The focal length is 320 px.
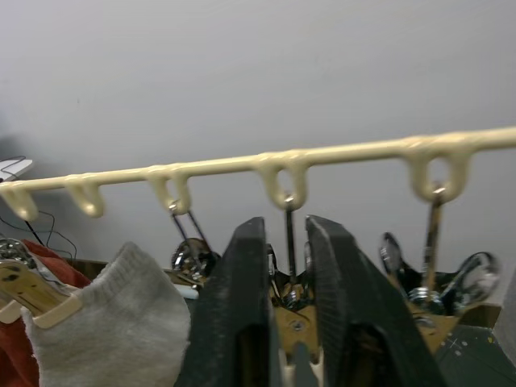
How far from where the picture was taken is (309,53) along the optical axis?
0.71 m

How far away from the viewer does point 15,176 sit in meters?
0.85

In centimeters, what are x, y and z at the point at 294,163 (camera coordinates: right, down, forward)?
(1.3, -1.1, 11.9)

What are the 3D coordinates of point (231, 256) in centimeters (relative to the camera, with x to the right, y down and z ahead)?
(-0.7, 1.5, 7.7)

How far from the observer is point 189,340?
0.196 feet

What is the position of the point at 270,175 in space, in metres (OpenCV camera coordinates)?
(0.004, -0.007, 0.122)

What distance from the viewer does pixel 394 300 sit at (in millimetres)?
66

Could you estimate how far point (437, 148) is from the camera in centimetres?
10.4

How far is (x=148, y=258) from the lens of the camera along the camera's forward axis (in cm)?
18.3

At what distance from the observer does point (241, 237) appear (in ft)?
0.28

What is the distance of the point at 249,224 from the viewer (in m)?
0.09

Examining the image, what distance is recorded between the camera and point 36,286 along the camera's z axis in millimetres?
146
